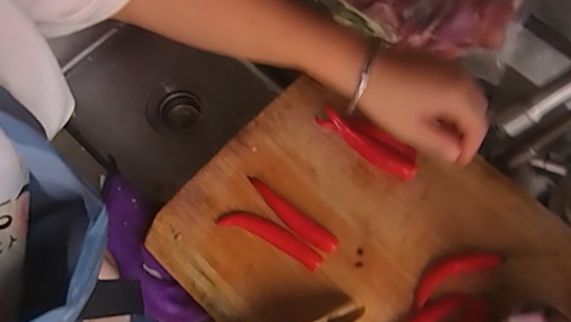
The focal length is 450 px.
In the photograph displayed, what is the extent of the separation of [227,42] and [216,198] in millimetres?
191

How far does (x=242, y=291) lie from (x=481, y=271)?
24.8 cm

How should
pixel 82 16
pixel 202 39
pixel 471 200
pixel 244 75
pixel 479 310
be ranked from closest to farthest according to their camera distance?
pixel 82 16 < pixel 202 39 < pixel 479 310 < pixel 471 200 < pixel 244 75

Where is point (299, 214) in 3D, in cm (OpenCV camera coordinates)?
(1.4, 5.7, 46.8)

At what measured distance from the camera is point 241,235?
18.85 inches

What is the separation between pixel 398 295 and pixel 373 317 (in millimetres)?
34

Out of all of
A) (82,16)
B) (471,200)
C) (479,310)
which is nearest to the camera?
(82,16)

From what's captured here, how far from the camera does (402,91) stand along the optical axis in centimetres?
33.6

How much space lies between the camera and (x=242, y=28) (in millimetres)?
343

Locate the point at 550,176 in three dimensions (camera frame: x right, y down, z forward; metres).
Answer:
(0.328, 0.019, 0.551)

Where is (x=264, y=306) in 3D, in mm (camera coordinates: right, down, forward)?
(-21, 147, 453)

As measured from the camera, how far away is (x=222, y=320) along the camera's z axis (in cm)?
44.8

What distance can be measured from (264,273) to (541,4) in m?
0.40

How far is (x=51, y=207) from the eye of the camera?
29.9 centimetres

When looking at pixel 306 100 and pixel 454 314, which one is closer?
pixel 454 314

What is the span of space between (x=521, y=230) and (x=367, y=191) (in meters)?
0.17

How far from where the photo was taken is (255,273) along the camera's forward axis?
466 millimetres

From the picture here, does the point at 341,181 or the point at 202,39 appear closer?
the point at 202,39

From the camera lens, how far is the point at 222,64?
2.601 feet

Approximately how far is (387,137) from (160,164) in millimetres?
394

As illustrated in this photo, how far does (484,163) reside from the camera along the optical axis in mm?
517

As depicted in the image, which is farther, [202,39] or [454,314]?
[454,314]

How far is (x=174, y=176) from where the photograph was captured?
729 millimetres
